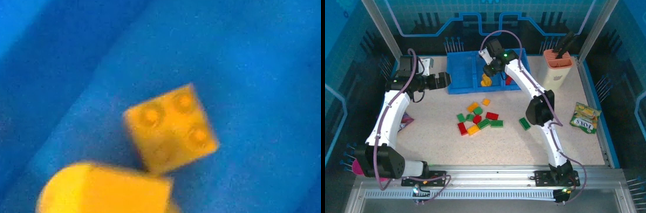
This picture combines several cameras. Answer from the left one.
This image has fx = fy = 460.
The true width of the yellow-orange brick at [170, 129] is 3 centimetres.
